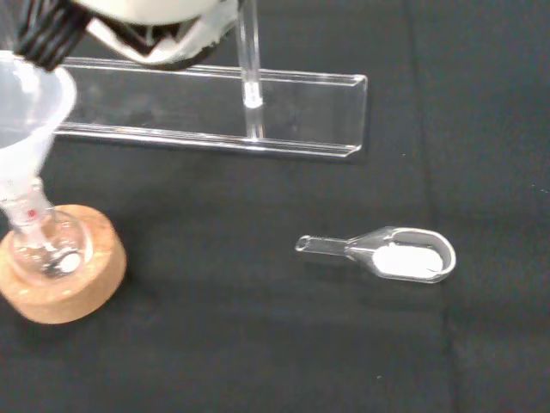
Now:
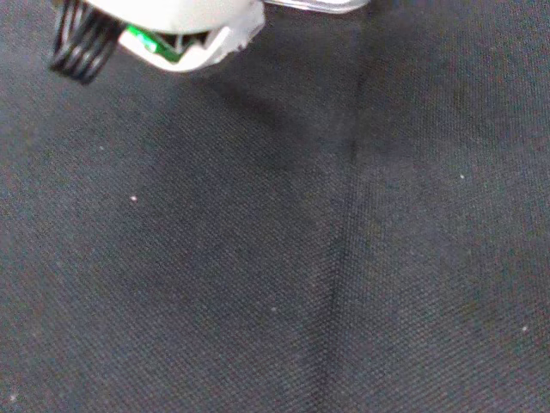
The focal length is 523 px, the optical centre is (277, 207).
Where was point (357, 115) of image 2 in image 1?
[453, 333]
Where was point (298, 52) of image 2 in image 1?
[422, 303]
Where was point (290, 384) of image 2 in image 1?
out of view
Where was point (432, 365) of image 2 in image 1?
out of view
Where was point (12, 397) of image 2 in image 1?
out of view
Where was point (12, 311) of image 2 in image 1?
out of view
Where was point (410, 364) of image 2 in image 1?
out of view
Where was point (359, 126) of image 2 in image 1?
[455, 337]
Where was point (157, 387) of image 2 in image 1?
out of view
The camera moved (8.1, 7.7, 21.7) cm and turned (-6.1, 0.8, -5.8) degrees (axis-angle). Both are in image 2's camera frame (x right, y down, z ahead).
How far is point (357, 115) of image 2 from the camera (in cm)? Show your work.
Match in image 1: (453, 333)
Lens distortion: small
Corrected for the turn = (453, 333) rotated by (6.1, -0.8, 5.8) degrees = (431, 291)
Shift in y = 291 − 115 = 176 px
Pixels from centre = 291 − 207 = 84 px
Depth = (focal length × move down − pixels from centre × move ahead) / shift = (523 × 7.7 − 84 × 21.7) / 176 = (4027.1 − 1822.8) / 176 = 2204.3 / 176 = 12.5 cm
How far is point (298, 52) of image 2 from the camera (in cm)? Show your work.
Match in image 1: (422, 303)
Lens distortion: small
Corrected for the turn = (422, 303) rotated by (6.1, -0.8, 5.8) degrees = (405, 260)
Shift in y = 260 − 52 = 208 px
Pixels from centre = 260 − 207 = 53 px
Depth = (focal length × move down − pixels from centre × move ahead) / shift = (523 × 7.7 − 53 × 21.7) / 208 = (4027.1 − 1150.1) / 208 = 2877 / 208 = 13.8 cm
